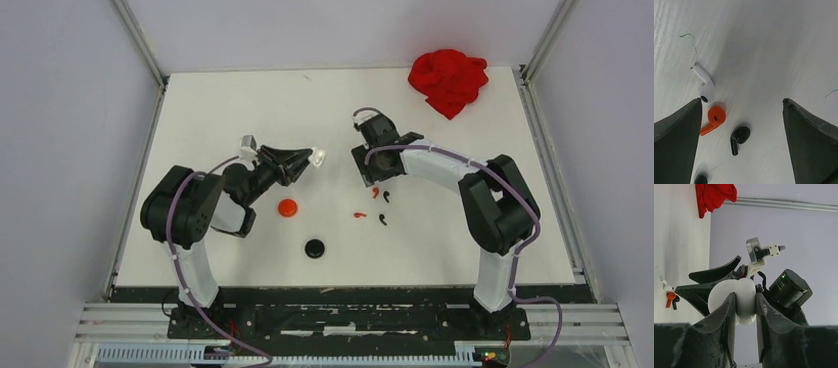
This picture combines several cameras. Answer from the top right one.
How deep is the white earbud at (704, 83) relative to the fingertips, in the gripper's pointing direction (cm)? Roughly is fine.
2 centimeters

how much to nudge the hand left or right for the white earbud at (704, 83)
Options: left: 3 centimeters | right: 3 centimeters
left: 3 centimeters

